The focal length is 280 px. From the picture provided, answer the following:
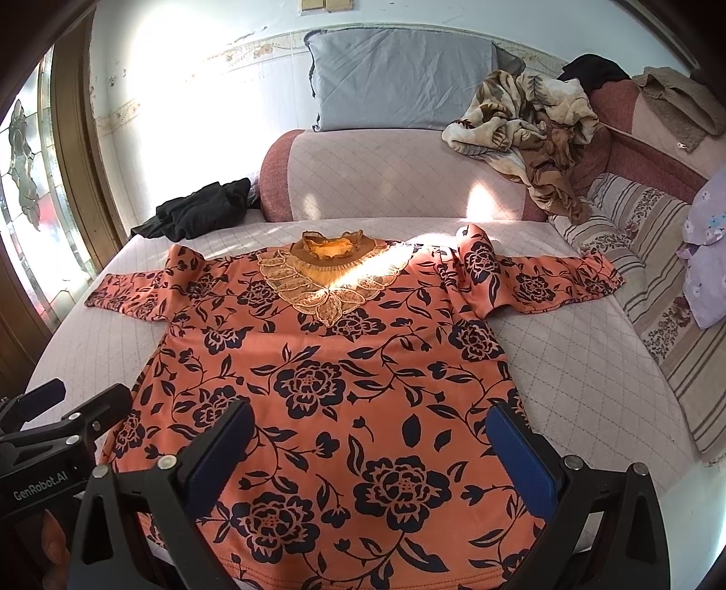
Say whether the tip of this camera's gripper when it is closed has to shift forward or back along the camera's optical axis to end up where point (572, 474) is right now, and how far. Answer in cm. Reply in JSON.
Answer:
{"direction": "back", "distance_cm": 7.4}

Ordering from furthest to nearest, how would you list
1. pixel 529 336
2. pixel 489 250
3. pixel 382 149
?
1. pixel 382 149
2. pixel 489 250
3. pixel 529 336

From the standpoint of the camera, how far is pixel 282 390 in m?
0.274

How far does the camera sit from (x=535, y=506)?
2.38 inches

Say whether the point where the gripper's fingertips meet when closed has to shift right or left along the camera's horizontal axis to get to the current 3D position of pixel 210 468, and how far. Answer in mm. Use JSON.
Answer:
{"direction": "left", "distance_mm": 51}

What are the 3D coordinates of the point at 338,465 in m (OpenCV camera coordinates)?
(-0.025, 0.128, 0.218)

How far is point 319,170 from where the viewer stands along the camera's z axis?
61.5 cm

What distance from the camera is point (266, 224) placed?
64.7cm

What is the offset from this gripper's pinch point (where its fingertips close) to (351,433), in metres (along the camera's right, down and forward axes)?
(-0.015, 0.069, 0.112)

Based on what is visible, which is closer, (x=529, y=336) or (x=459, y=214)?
(x=529, y=336)

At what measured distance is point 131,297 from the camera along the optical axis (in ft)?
1.414

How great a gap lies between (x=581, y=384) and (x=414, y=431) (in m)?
0.226

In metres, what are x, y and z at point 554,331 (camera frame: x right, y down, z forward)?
(0.268, 0.020, 0.337)

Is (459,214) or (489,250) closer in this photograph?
(489,250)

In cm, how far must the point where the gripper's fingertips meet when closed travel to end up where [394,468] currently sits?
12.8

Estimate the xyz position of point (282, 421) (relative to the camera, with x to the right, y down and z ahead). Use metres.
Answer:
(-0.082, 0.101, 0.251)

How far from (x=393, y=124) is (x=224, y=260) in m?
0.571

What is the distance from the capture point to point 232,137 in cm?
76.4

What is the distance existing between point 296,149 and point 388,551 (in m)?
0.793

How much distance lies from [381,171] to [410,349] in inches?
19.36

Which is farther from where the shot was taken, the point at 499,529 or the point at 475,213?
the point at 475,213

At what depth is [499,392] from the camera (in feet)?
0.860

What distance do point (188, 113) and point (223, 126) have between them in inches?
7.12

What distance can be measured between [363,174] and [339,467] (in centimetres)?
62.4

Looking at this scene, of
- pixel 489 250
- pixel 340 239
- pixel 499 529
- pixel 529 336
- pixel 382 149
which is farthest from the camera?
pixel 382 149

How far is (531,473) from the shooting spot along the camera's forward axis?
6.8 centimetres

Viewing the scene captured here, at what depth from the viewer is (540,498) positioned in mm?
59
